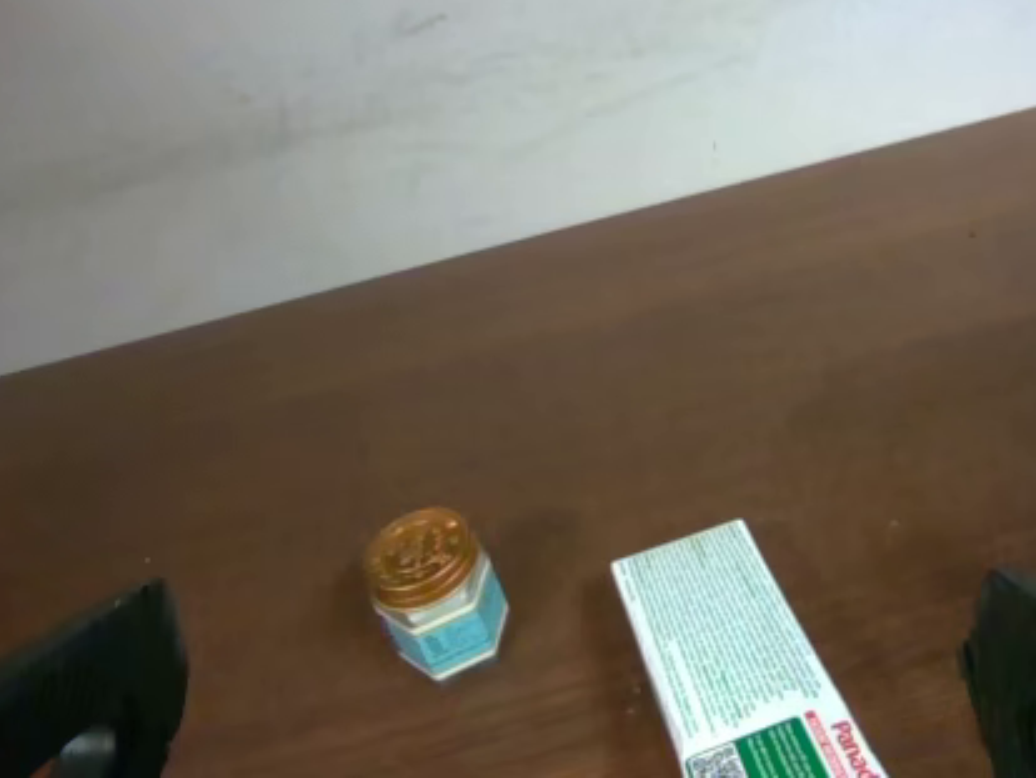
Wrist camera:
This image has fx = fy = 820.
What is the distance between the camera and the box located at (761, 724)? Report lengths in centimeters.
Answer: 22.2 cm
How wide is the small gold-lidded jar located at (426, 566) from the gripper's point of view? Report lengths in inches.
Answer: 1.6 in
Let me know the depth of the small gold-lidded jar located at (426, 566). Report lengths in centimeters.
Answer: 28.1 cm
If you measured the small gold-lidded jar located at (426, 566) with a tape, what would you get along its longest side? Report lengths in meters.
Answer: 0.059 m
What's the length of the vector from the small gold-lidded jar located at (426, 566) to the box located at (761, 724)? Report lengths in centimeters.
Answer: 12.1 cm
